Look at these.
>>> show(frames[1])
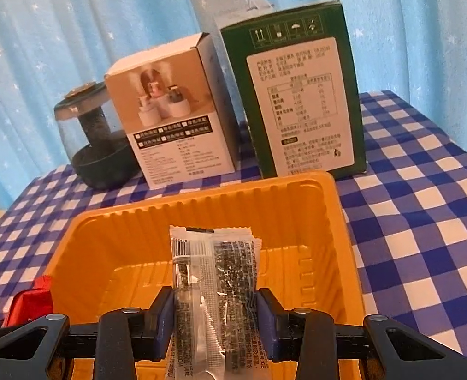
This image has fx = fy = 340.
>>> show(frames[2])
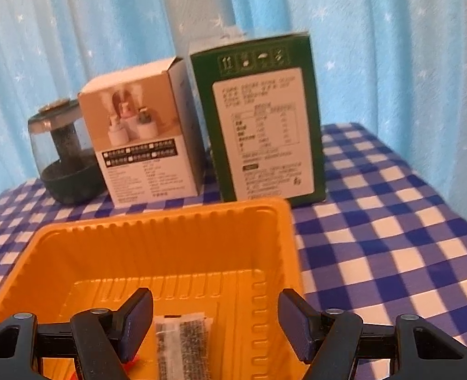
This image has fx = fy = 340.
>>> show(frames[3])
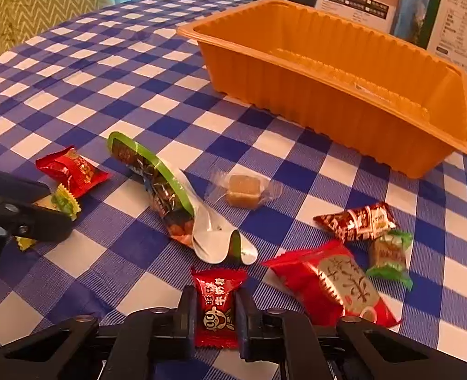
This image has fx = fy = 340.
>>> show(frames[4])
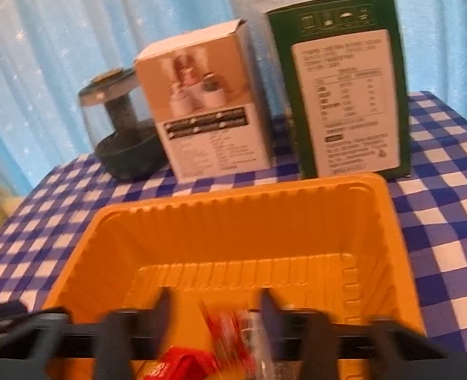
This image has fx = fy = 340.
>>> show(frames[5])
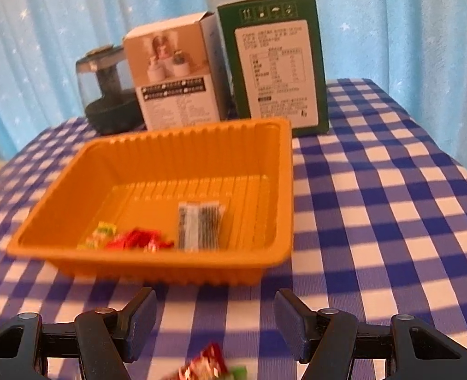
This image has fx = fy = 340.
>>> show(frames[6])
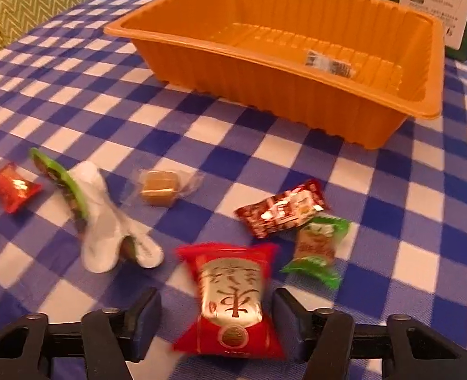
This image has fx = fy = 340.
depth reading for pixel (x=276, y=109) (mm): 269
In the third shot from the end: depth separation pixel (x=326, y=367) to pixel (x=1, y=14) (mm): 670
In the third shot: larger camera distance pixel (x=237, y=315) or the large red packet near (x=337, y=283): large red packet near (x=337, y=283)
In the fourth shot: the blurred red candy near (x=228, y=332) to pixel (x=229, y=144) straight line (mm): 258
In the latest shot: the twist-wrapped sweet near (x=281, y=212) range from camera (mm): 188
